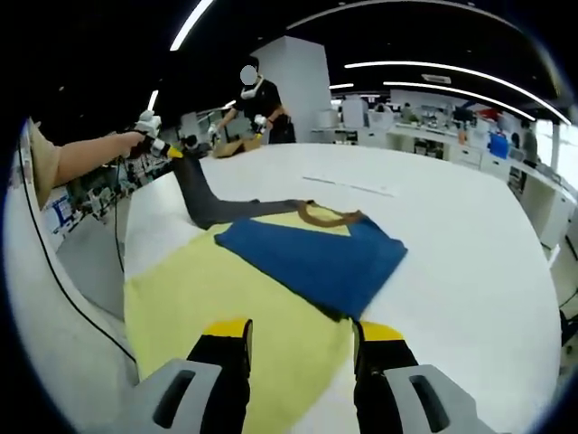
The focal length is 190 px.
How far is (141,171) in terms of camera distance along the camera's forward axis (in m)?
3.636

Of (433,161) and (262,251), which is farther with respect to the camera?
(433,161)

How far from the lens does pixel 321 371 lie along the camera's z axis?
0.141 metres

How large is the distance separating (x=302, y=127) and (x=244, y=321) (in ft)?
10.094

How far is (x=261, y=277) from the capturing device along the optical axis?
0.252 m

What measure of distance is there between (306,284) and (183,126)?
5706mm

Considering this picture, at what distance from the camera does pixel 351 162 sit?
2.245 feet

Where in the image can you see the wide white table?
[470,244]

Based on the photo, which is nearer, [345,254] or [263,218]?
[345,254]

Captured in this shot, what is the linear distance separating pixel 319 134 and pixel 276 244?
9.913 ft

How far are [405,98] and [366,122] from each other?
12.336 ft

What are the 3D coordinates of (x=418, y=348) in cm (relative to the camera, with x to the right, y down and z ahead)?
(11.8, 11.5, 13.4)

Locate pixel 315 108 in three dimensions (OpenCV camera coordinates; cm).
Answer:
(29.2, -204.3, 271.8)

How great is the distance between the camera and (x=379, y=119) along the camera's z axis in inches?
75.33

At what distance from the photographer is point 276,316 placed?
199 millimetres

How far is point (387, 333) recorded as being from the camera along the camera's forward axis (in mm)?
79

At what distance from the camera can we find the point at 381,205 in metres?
0.376
